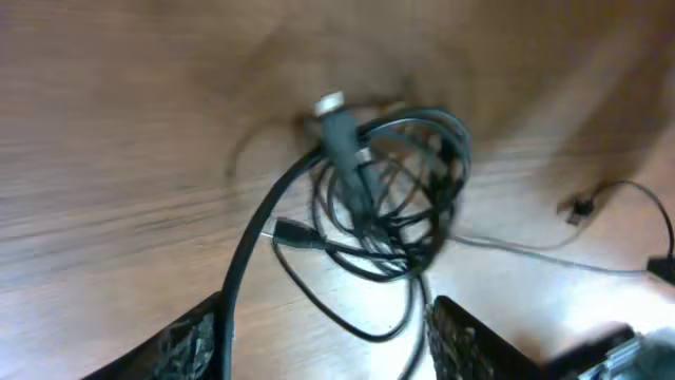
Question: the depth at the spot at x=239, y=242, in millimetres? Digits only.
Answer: 202

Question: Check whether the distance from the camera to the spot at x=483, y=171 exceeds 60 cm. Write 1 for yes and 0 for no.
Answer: 0

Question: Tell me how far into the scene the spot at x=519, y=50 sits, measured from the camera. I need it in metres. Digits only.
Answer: 0.23

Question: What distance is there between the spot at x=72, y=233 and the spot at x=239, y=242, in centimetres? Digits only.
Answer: 8

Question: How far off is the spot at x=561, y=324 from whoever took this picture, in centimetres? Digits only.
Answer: 45

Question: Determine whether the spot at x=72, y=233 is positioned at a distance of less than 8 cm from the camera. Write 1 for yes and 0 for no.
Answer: 0

